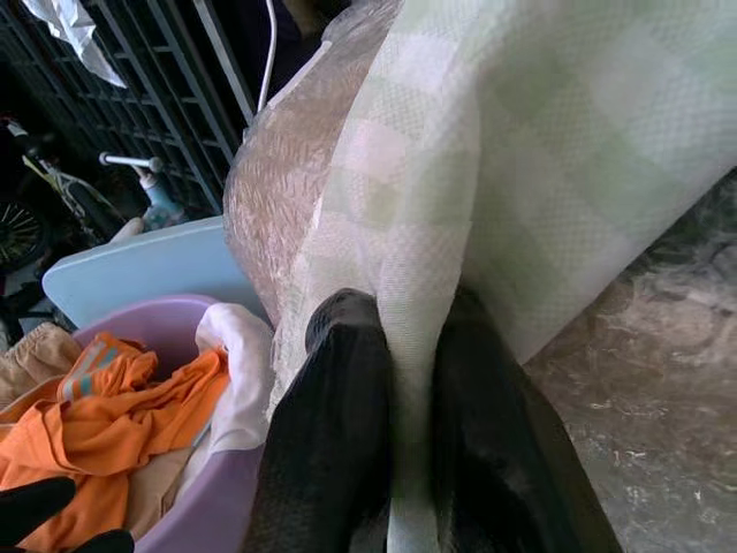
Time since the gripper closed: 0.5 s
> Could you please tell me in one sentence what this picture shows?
A gripper's dark jaws are holding a pale green and white checked cloth, next to a tub of laundry and some clear plastic wrapping.
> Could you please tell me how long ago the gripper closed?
0.5 s ago
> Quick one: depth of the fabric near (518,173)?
7.6 centimetres
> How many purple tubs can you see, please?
There is one purple tub.
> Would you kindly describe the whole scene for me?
Two black gripper jaws pinch a checked cloth in the middle of the view, with crinkled clear plastic on either side of it. At the left, a purple tub holds orange, white and beige fabric, with a light blue panel behind it. Farther back there is a dark slatted grille, a bottle with a white pump top, and part of a spoked wheel.
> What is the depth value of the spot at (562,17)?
6.4 centimetres
